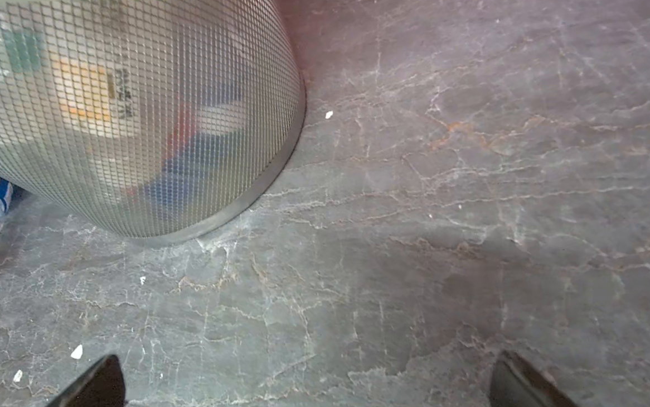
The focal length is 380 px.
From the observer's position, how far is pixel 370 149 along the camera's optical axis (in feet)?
0.892

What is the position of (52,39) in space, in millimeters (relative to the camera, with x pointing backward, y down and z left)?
(-138, -62, 109)

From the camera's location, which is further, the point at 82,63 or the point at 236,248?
the point at 236,248

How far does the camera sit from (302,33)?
35.2cm

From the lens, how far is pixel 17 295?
297mm

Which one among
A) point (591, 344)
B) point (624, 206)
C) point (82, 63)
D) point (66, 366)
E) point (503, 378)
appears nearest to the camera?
point (503, 378)

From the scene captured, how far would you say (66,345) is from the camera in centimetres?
26.5

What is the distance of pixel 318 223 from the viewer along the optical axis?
0.257m

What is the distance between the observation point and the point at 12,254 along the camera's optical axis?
319mm

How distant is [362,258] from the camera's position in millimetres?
239

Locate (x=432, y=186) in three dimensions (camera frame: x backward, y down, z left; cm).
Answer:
(-24.8, -1.1, -6.8)

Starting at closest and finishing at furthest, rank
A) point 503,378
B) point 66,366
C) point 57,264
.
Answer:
point 503,378, point 66,366, point 57,264

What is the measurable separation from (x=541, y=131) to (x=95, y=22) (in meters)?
0.254

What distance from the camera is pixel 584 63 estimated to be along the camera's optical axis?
0.849 feet

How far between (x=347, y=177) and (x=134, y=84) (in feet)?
0.488

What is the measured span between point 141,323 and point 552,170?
27.9cm

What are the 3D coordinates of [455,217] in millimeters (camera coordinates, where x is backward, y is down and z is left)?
(-236, 6, -78)

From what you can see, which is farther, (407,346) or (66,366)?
(66,366)

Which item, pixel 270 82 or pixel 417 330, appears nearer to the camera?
pixel 417 330

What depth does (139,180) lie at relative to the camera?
20.9 centimetres

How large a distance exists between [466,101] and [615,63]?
95 millimetres

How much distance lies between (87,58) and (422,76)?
0.228 m

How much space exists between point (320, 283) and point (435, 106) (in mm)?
144
